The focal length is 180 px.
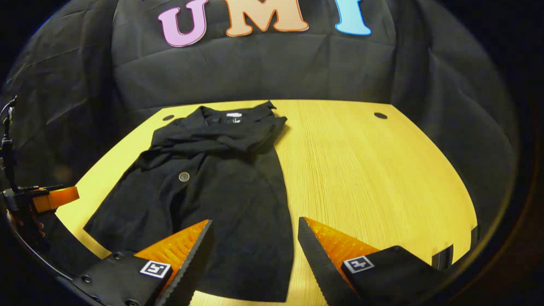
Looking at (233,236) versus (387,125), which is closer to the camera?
(233,236)

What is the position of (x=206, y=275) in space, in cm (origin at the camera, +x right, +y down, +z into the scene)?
(-7.4, 16.9, 15.9)

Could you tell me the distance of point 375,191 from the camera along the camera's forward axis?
0.885 ft

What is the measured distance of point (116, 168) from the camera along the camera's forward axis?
334 millimetres

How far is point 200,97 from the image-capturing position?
0.84 meters

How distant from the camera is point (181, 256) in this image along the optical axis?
7.8cm

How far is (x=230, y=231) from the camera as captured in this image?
0.720ft

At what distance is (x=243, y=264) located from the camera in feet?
0.58

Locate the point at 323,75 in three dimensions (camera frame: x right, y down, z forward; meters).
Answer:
(0.233, -0.387, 0.705)

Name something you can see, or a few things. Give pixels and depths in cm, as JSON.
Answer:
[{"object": "collar", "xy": [234, 115], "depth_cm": 56.9}]

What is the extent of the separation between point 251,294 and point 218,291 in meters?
0.04

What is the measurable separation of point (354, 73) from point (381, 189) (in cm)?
63.9

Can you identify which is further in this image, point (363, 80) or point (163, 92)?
point (163, 92)

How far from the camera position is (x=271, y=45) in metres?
0.65

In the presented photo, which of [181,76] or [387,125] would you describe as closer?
[387,125]

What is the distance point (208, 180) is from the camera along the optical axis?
0.30m

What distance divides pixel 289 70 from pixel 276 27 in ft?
0.76

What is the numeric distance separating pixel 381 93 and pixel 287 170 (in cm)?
71.0
